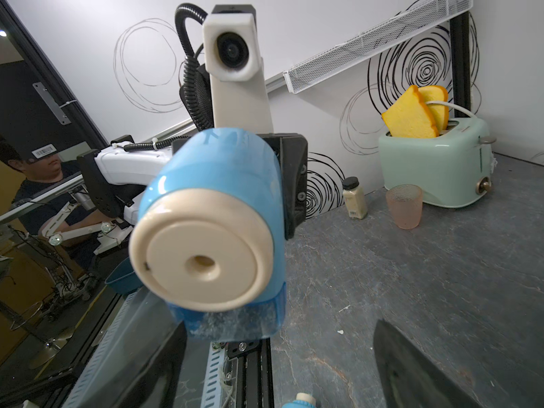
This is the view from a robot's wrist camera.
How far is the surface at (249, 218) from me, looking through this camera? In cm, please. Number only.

7.3

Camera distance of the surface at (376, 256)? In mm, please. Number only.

503

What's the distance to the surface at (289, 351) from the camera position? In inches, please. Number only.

16.4

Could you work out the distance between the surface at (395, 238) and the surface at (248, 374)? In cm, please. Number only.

40.8

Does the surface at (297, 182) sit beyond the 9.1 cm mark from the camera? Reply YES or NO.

YES

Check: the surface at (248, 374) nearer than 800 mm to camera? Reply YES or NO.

YES

